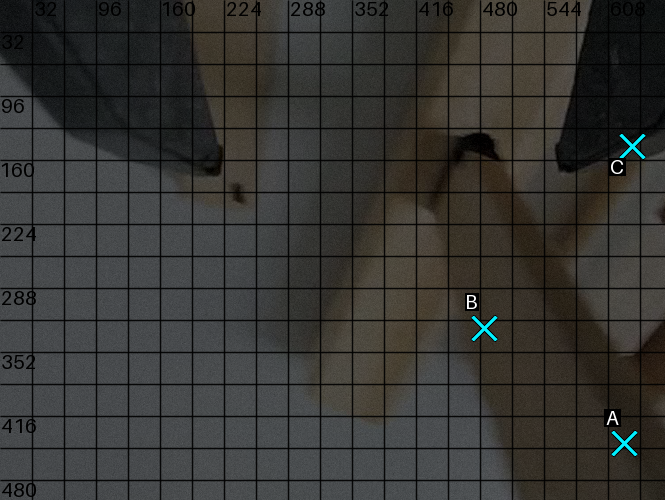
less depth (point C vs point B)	point C
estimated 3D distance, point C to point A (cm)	4
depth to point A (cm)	6
